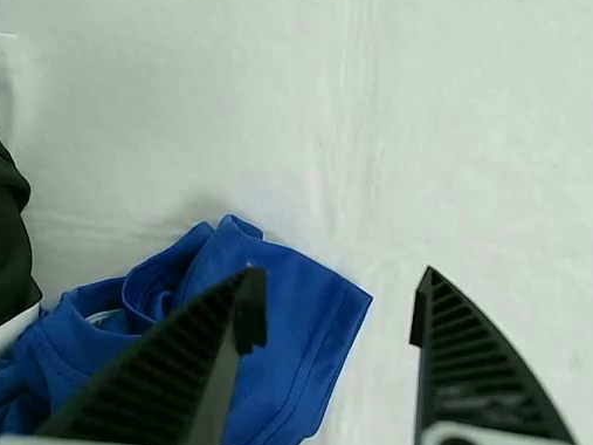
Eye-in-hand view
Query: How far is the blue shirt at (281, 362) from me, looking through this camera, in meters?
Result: 0.26 m
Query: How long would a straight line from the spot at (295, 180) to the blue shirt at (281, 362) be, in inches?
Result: 4 in
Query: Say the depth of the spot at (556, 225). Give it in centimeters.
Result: 25 cm
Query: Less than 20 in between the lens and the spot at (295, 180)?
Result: yes
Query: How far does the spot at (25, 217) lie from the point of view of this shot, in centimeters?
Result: 29 cm
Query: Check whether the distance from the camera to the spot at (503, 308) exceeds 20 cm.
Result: yes
